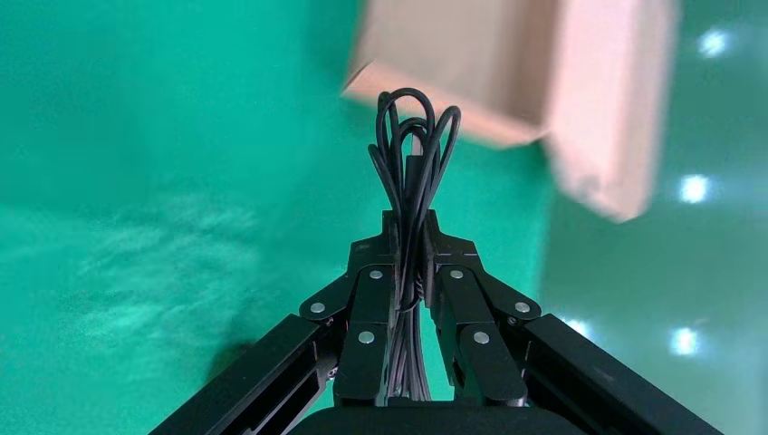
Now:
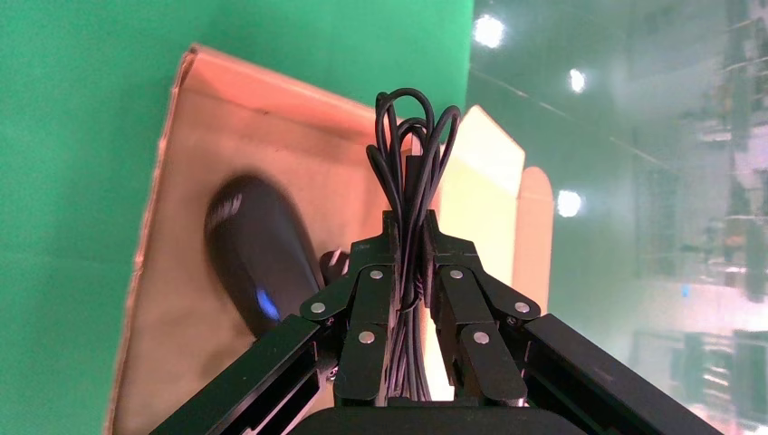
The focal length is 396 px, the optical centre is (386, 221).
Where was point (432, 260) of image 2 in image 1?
on the gripper
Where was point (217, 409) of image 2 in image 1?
on the gripper
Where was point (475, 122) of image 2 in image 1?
out of view
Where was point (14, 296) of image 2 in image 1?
out of view
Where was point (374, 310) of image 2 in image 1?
on the gripper
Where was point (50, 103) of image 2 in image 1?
out of view
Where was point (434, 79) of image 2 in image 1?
out of view
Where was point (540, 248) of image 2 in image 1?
[656, 60]
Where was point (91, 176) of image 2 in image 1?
out of view
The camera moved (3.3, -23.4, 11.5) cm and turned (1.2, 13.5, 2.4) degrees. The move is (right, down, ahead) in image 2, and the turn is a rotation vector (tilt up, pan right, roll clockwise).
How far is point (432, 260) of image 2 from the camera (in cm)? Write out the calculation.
Same point in image 1: it moves with the camera, so can't triangulate
Depth by eye ≈ 12.3 cm
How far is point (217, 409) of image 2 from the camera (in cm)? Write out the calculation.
Same point in image 1: it moves with the camera, so can't triangulate
Depth by eye ≈ 7.1 cm
